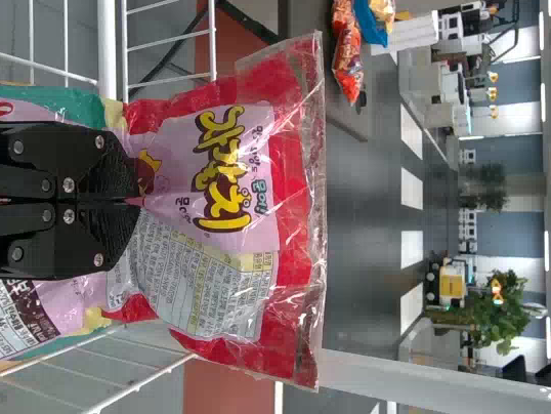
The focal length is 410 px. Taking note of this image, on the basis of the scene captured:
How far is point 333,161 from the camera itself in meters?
3.56

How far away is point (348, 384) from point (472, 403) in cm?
5.9

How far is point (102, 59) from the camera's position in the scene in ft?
0.98

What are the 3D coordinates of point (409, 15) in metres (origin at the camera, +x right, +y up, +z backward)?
(0.718, 1.031, -2.138)

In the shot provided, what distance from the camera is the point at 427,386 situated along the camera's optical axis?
0.639 feet

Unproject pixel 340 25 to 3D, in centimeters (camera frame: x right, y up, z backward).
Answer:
(19.0, 53.6, -117.0)

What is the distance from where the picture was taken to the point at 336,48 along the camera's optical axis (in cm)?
117.3

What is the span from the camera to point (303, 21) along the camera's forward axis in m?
1.03

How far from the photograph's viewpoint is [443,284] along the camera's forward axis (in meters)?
7.28

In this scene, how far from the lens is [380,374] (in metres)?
0.21

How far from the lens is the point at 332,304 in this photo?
11.460 feet

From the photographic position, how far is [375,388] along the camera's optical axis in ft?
0.68

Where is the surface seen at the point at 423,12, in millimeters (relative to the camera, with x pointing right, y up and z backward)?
(788, 1038, -2118)
